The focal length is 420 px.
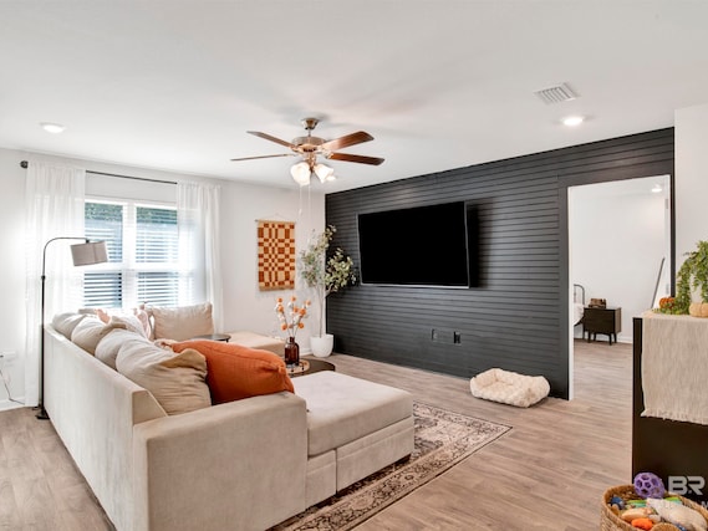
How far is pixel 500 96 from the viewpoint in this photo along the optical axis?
2873mm

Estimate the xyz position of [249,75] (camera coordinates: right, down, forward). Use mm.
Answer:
(-625, -1137, 2538)

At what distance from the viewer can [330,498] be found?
2445 millimetres

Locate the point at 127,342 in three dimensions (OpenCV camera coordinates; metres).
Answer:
(-1.28, 0.44, 2.40)

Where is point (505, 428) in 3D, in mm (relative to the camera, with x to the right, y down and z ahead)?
(1253, 1346, 3510)

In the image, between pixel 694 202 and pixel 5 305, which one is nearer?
pixel 694 202

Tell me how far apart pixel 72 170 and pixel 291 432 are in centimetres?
383

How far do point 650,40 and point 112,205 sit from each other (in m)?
4.95

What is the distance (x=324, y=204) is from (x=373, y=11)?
502 cm

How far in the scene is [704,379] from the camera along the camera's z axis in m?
1.89

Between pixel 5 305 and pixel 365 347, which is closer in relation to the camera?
pixel 5 305

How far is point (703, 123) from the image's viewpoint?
301 cm

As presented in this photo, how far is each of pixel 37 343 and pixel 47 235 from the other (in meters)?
1.06

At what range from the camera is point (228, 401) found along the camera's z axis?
215 cm

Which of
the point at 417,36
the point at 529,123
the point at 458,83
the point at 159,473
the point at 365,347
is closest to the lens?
the point at 159,473

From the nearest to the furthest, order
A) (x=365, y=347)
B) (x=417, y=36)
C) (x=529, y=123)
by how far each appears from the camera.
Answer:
(x=417, y=36) → (x=529, y=123) → (x=365, y=347)

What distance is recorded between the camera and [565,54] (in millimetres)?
2293

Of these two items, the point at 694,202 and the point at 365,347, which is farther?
the point at 365,347

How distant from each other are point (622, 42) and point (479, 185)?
9.00ft

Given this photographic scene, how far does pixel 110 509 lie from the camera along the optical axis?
2086 mm

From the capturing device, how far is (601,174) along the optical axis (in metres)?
3.96

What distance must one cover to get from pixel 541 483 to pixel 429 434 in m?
0.92

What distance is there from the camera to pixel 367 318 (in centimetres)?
622
